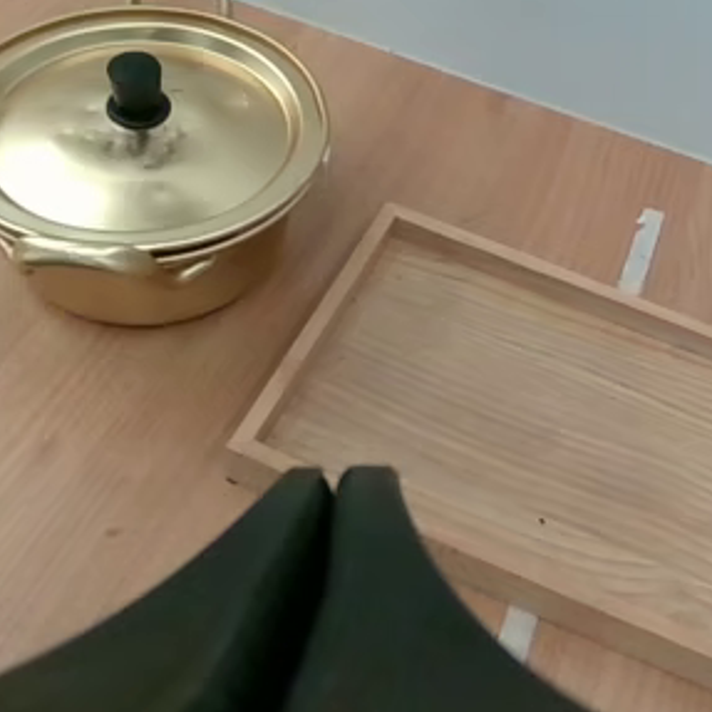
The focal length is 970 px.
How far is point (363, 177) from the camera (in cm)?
53.2
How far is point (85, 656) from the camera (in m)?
0.067
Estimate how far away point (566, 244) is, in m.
0.517
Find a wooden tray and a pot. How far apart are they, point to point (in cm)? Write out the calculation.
Wooden tray: at (648, 477), depth ≈ 41.5 cm
Pot: at (135, 147), depth ≈ 41.4 cm
Offset in the image plane ≈ 26.3 cm
Depth offset = 41.5 - 41.4 = 0.1 cm
Straight-line distance = sqrt(offset in the image plane^2 + depth offset^2) = sqrt(26.3^2 + 0.1^2) = 26.3 cm
